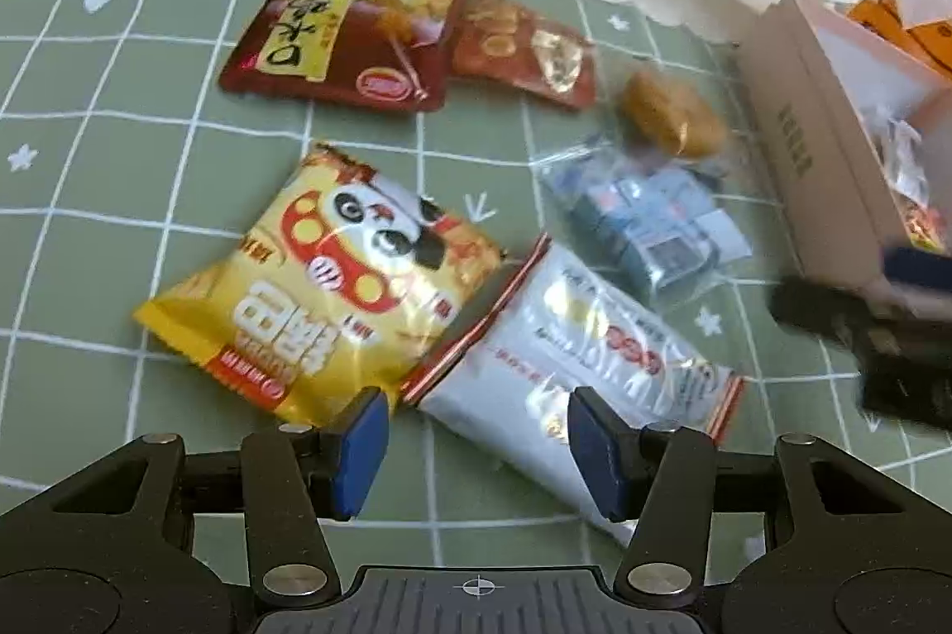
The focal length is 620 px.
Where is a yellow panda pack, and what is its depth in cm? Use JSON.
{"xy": [326, 301], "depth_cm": 18.2}
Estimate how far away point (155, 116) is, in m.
0.23
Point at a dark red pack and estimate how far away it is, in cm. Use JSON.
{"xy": [351, 28], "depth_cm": 26.1}
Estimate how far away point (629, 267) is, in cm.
24.0
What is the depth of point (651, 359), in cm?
20.9
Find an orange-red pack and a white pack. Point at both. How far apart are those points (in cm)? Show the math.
Orange-red pack: pixel (524, 49), depth ≈ 29.0 cm
White pack: pixel (574, 359), depth ≈ 20.0 cm
Gap across the image ≈ 13.4 cm
Depth gap = 29.0 - 20.0 = 9.0 cm
Total distance = √(gap across the image² + depth gap²) = √(13.4² + 9.0²) = 16.1 cm
